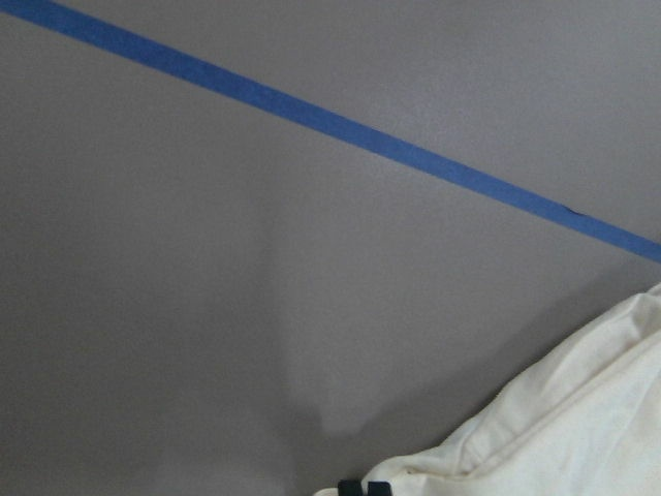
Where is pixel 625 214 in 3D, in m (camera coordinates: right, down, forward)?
(0.149, -0.018, 0.242)

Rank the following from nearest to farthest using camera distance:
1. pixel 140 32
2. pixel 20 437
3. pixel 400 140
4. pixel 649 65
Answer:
1. pixel 20 437
2. pixel 140 32
3. pixel 400 140
4. pixel 649 65

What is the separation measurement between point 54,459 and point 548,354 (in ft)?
0.613

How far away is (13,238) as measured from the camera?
14.9 cm

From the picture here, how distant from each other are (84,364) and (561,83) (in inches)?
9.61

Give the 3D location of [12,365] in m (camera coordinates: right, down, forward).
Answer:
(-0.096, 0.034, 0.144)

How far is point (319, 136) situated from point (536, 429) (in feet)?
0.472

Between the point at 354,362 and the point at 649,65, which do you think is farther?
the point at 649,65

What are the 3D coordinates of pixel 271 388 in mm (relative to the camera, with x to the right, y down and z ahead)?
(-21, 48, 169)

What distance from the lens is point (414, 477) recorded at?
17.4 cm

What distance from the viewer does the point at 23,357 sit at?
14.5 centimetres

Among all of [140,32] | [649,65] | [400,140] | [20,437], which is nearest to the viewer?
[20,437]

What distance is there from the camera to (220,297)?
16.8 cm

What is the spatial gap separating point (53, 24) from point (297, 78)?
0.086 meters

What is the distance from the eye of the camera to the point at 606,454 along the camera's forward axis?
0.674ft

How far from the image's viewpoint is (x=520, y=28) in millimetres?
236

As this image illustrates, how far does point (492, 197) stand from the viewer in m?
0.214

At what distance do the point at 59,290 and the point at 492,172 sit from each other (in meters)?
0.178

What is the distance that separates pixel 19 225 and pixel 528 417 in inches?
7.66

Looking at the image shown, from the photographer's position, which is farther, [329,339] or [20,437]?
[329,339]

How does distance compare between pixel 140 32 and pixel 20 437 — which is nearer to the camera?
pixel 20 437

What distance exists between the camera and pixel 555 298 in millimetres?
218

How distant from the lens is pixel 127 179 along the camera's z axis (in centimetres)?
16.3
